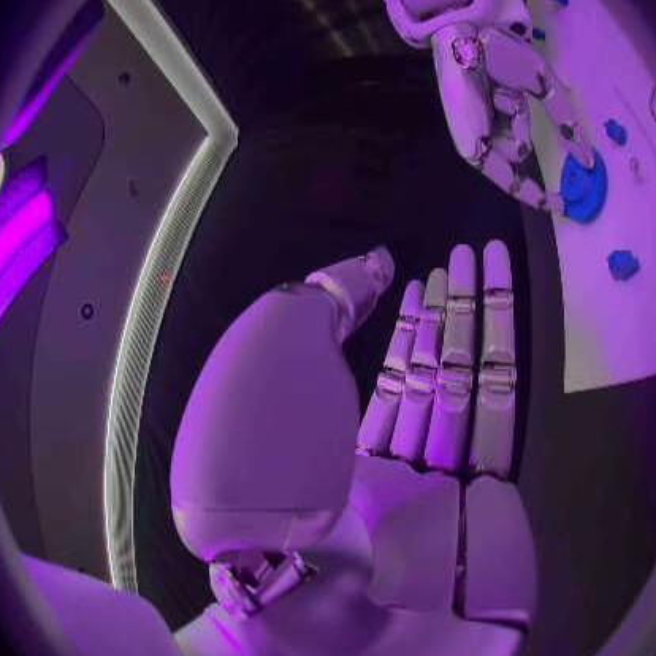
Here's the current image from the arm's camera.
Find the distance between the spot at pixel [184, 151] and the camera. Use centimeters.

114.6 centimeters

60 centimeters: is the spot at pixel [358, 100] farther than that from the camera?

yes

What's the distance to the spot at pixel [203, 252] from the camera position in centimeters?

112.3 centimeters

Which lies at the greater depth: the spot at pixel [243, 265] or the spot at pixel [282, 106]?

the spot at pixel [282, 106]

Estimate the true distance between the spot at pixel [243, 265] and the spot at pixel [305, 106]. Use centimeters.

105.2 centimeters

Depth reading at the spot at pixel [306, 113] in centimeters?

116.0 centimeters

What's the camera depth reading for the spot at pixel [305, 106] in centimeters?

119.8 centimeters

